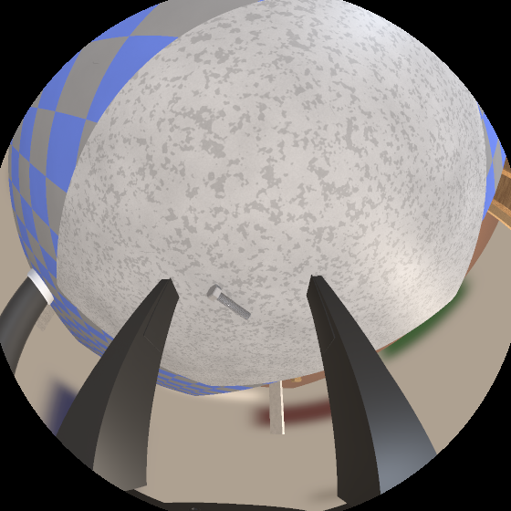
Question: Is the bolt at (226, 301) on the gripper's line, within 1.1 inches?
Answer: yes

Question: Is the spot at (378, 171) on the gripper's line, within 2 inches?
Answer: no

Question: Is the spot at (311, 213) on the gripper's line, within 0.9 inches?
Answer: no

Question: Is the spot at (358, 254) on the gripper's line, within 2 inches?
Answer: no

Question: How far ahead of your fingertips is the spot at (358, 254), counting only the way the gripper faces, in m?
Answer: It's 0.008 meters.

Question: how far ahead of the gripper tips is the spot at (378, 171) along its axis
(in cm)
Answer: Roughly 0.7 centimeters ahead of the tips.

